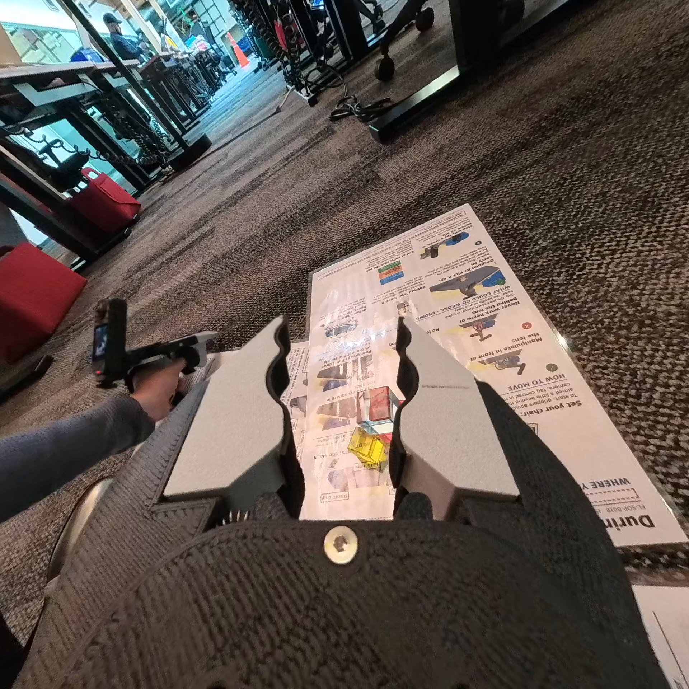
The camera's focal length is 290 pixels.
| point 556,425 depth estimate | 9.4 inches |
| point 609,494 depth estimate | 7.9 inches |
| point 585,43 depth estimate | 21.5 inches |
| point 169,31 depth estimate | 169.9 inches |
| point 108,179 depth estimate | 73.7 inches |
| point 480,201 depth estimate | 17.2 inches |
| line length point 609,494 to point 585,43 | 31.7 inches |
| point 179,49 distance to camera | 173.4 inches |
